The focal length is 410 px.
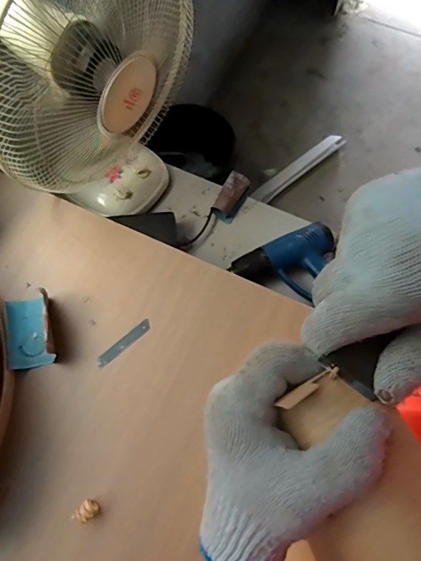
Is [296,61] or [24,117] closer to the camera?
[24,117]

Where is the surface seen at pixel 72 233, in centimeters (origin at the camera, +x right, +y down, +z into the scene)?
(-24.2, -8.2, 71.4)

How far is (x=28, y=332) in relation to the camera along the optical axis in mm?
647

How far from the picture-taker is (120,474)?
1.954 ft

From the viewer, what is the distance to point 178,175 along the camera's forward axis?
997 millimetres

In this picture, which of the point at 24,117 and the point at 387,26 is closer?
the point at 24,117

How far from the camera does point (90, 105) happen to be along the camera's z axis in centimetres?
69.5

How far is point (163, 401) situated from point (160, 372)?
44 millimetres

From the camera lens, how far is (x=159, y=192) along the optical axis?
946 millimetres

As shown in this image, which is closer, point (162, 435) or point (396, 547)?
point (396, 547)

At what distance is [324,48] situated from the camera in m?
2.059

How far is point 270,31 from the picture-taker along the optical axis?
1.901m

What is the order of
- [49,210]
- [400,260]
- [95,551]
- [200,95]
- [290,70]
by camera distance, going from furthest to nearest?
1. [290,70]
2. [200,95]
3. [49,210]
4. [95,551]
5. [400,260]

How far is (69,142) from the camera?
2.318 feet

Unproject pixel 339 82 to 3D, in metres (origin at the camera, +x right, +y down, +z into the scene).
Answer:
(0.625, -0.960, 1.974)

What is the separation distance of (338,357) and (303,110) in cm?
193.5

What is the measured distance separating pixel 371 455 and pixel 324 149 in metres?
1.680

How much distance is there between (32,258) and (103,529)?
1.438ft

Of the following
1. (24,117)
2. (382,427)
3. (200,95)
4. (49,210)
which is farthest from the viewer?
(200,95)

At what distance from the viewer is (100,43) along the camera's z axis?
627mm

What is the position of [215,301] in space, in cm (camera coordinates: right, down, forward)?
(0.8, 3.5, 67.1)

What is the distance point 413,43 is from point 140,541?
2424 millimetres

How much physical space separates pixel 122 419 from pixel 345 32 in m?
2.252
